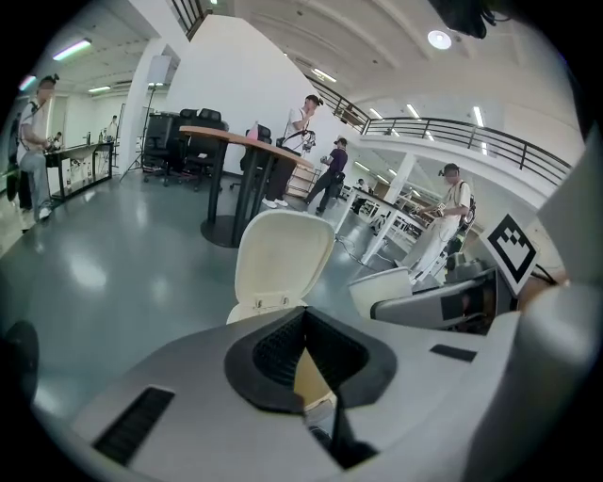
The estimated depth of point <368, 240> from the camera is 2.42 metres.
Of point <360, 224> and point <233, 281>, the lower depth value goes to point <233, 281>.
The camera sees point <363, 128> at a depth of 4.10 metres.
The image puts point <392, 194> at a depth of 3.30 metres.
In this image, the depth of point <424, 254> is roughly 1.42 metres.
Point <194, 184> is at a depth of 1.70 metres.
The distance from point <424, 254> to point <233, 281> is 2.00 metres.
